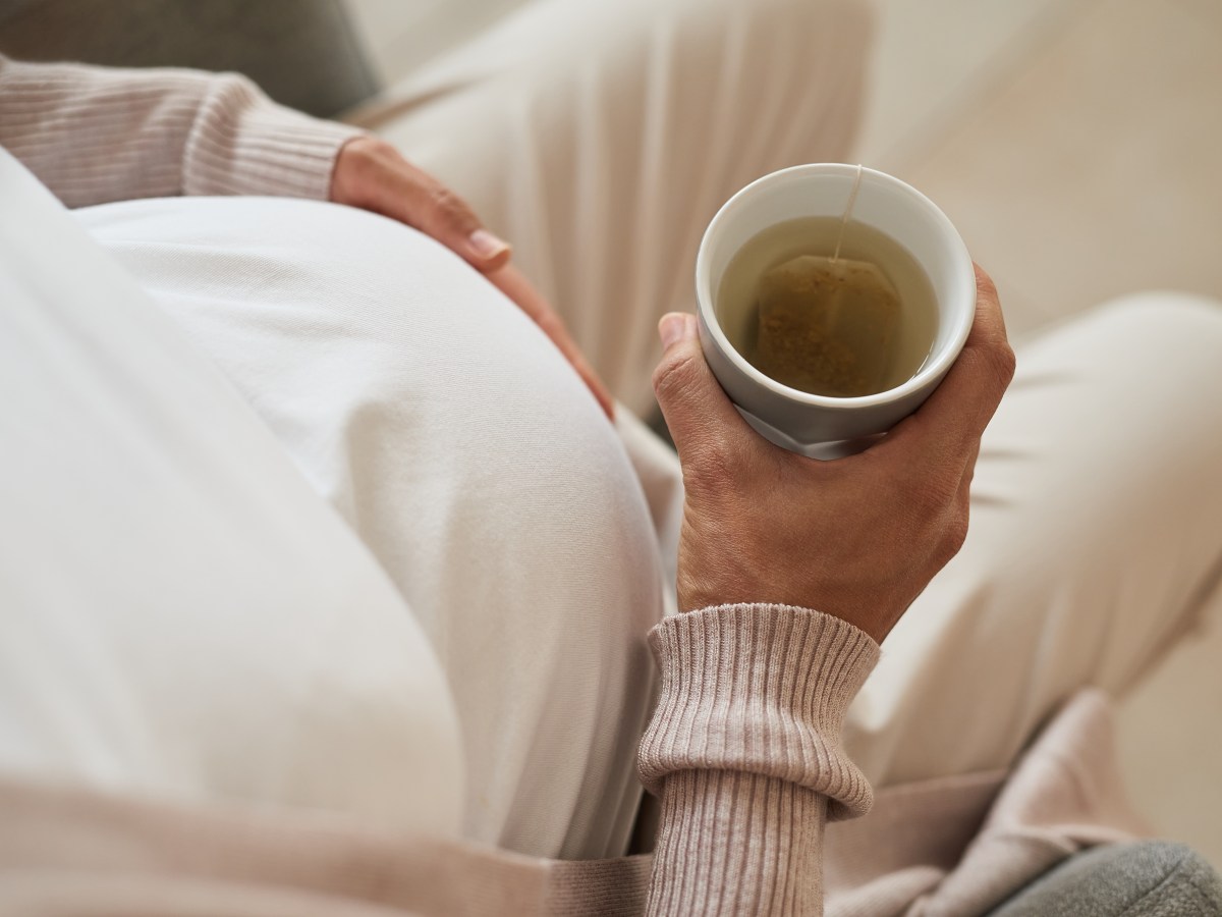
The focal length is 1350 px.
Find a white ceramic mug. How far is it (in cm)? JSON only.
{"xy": [869, 209], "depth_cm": 43.5}
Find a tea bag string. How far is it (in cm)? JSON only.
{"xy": [847, 213], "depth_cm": 43.7}
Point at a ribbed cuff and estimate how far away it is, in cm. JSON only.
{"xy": [759, 699], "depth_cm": 43.4}
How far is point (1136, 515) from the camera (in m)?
0.57
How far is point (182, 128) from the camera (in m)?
0.58
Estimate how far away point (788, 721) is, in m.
0.43
